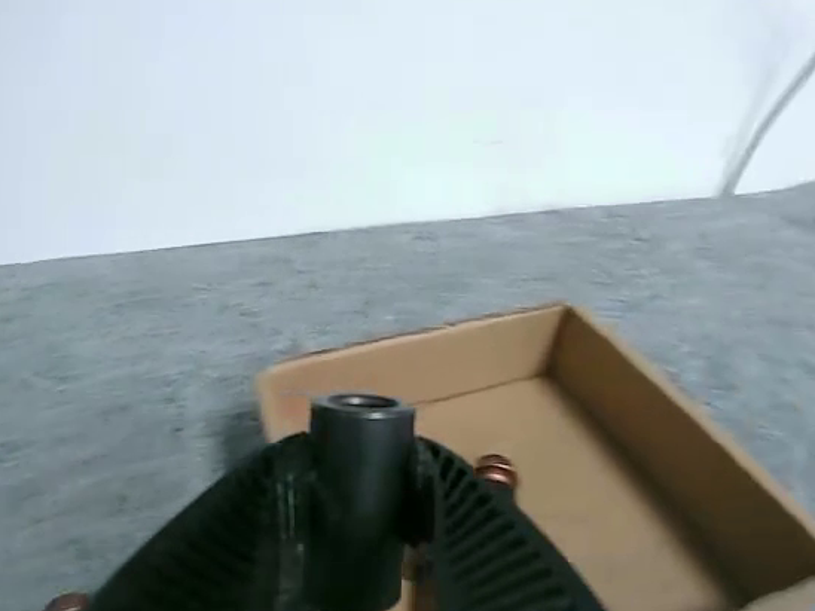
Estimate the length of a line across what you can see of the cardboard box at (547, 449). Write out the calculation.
Actual span ≈ 17.3 cm
Opposite edges: (370, 342), (809, 607)
Span in the image = √((809 - 370)² + (607 - 342)²) = 513 px
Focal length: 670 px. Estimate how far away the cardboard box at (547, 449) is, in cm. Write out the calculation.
Depth = focal length × actual span / span in the image = 670 × 17.3 / 513 = 22.6 cm
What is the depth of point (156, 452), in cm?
28.3
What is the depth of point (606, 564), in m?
0.235
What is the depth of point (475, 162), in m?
0.449
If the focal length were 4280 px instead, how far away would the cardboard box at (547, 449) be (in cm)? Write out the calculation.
Depth = focal length × actual span / span in the image = 4280 × 17.3 / 513 = 144.3 cm
